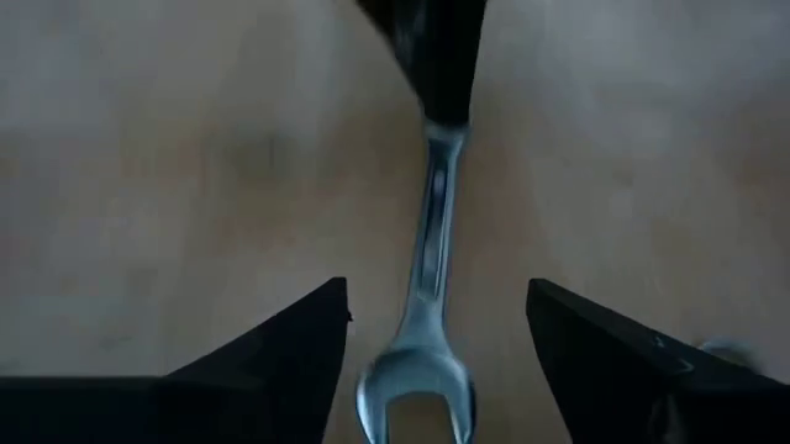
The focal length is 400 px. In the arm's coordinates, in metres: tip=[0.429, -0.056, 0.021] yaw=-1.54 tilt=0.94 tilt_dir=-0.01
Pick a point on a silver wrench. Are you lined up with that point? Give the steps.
Silver wrench: pixel (417, 365)
Spot straight below the gripper: (428, 317)
Error right in the image ≈ -0.004 m
Error up in the image ≈ -0.015 m
Image right, in the arm's axes = (cos(yaw), sin(yaw)) = (cos(-1.54), sin(-1.54)) = (0.031, -1.000)
Image up, in the arm's axes = (-sin(yaw), cos(yaw)) = (1.000, 0.031)
Move = error right * image right + error up * image up = -0.004 * (0.031, -1.000) + (-0.015) * (1.000, 0.031) = (-0.015, 0.004) m
New position = tip + move = (0.429, -0.056) + (-0.015, 0.004) = (0.414, -0.052) m
Distance to move = sqrt((-0.015)^2 + 0.004^2) = 0.016 m
Lined up (within 0.02 m)? 0.016 < 0.02, so yes
